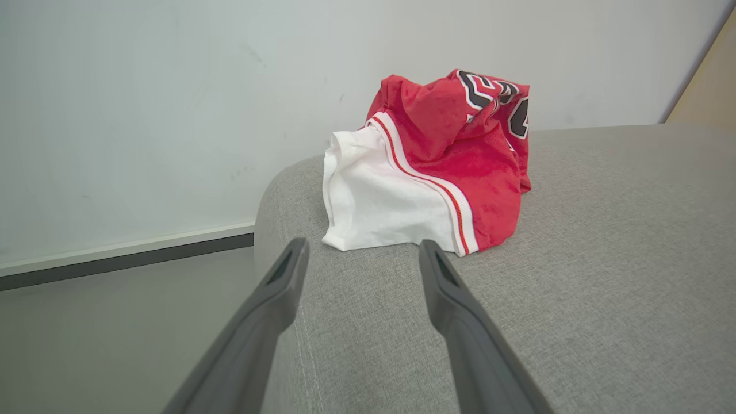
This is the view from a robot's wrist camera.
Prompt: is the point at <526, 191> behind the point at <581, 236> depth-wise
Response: yes

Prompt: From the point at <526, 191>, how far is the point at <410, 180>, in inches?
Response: I'd say 5.0 inches.

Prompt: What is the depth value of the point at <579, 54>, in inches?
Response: Roughly 26.1 inches from the viewpoint.

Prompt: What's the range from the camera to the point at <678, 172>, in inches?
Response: It's about 12.3 inches away.

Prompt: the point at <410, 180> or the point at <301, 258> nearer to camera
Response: I'd say the point at <301, 258>.

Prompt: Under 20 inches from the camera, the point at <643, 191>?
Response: yes

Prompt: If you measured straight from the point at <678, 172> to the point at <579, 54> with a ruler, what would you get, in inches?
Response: That's roughly 20.8 inches.

